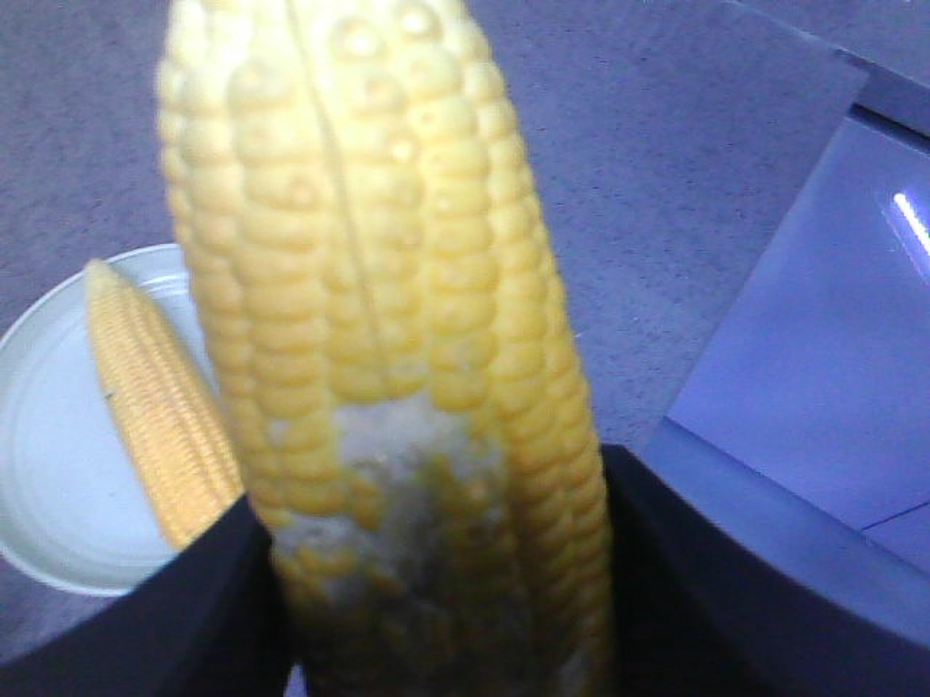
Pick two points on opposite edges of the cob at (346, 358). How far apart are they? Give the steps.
Actual span ~ 4.4 cm
Opposite edges: (221, 392), (565, 299)
Span in the image = sqrt((565 - 221)**2 + (392 - 299)**2) = 356 px
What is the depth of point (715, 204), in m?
0.506
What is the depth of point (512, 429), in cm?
8.5
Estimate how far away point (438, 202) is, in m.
0.079
